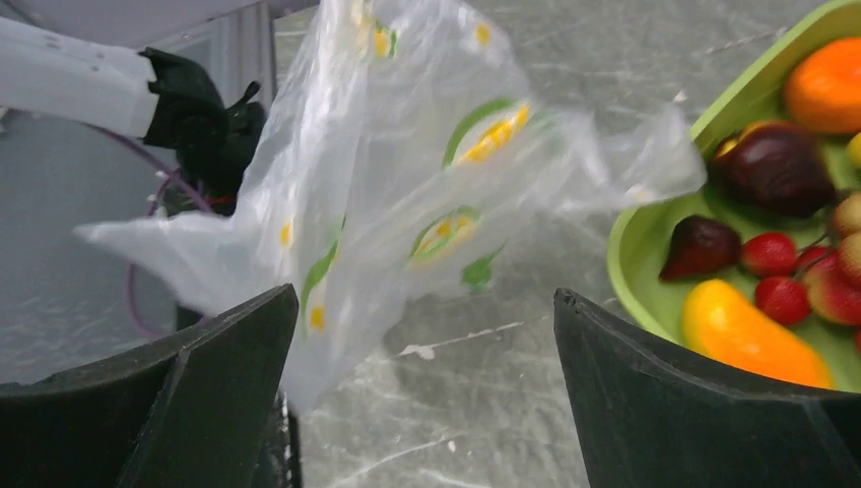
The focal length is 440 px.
Please report the distance between the fingertips and the lime green tray at (748,102). Answer in millimeters. Leave out the unit.

374

What distance lies between the plastic bag at (396,97) and the tips of the gripper? Answer in millimeters. Leave out the unit.

117

